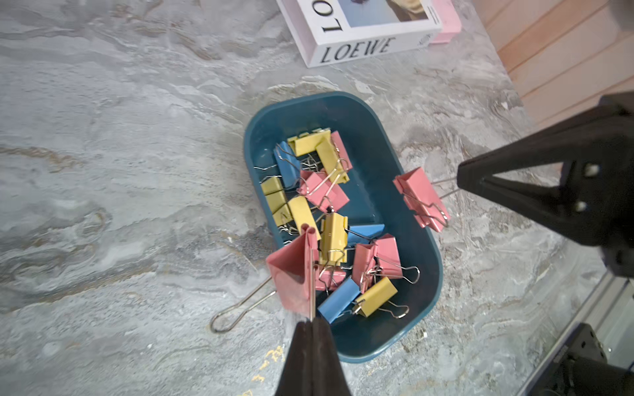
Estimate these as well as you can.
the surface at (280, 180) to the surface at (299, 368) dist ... 0.217 metres
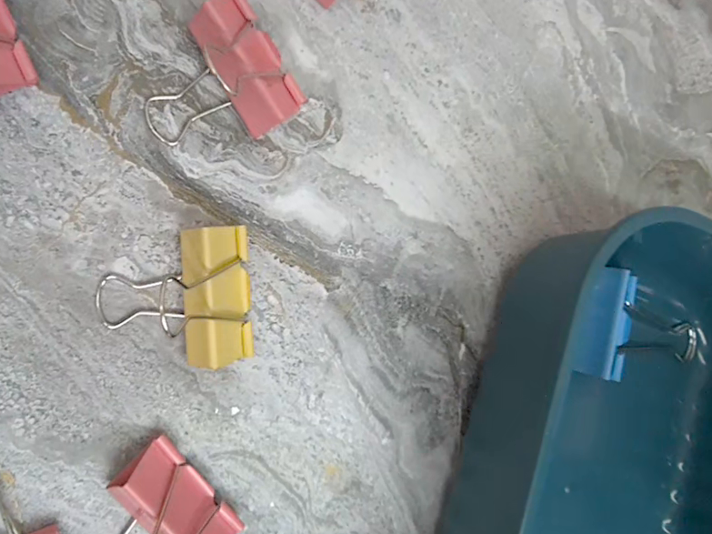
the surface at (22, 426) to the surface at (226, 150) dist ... 0.124 metres
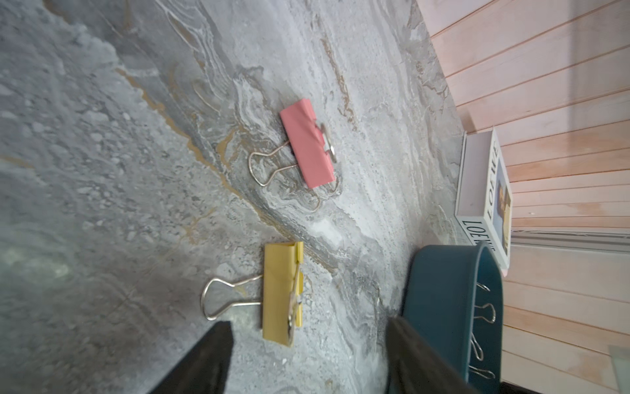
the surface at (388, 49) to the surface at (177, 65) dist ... 0.221 metres
